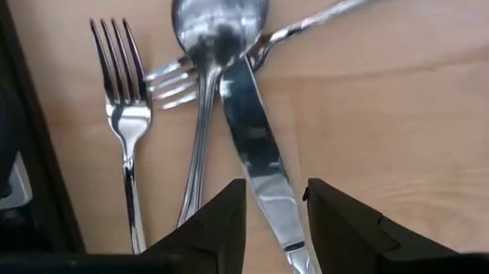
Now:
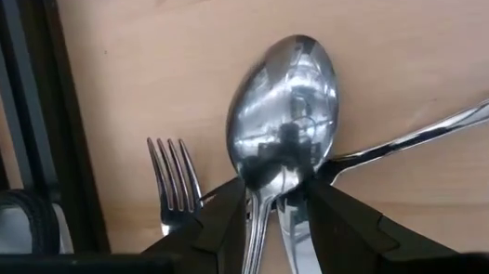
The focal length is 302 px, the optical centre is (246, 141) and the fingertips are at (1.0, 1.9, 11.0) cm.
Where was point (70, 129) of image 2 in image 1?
out of view
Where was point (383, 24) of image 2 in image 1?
out of view
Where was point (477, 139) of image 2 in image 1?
[375, 16]
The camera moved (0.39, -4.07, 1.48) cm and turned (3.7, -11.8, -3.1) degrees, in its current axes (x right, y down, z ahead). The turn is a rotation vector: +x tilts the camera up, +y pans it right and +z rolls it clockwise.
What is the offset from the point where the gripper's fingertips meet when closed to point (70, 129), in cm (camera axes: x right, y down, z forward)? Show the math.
Same point in image 1: out of view, so can't triangulate
Depth by eye ≈ 12.9 cm
Right of the camera = (x - centre x) × depth / focal length = (70 - 246) × 12.9 / 302 = -7.5 cm
Down from the camera = (y - centre y) × depth / focal length = (129 - 141) × 12.9 / 302 = -0.5 cm
Offset = (right, down, depth) - fingertips = (-7.5, -0.5, 12.9) - (1.0, 1.9, 11.0) = (-8.5, -2.4, 1.9) cm
Would closing now pinch that exact spot? no
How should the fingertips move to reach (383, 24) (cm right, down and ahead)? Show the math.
Same point in image 1: out of view, so can't triangulate
Depth by eye ≈ 10.1 cm
Right of the camera = (x - centre x) × depth / focal length = (383 - 246) × 10.1 / 302 = 4.6 cm
Down from the camera = (y - centre y) × depth / focal length = (24 - 141) × 10.1 / 302 = -3.9 cm
Offset = (right, down, depth) - fingertips = (4.6, -3.9, 10.1) - (1.0, 1.9, 11.0) = (3.6, -5.8, -0.9) cm
Would closing now pinch that exact spot? no
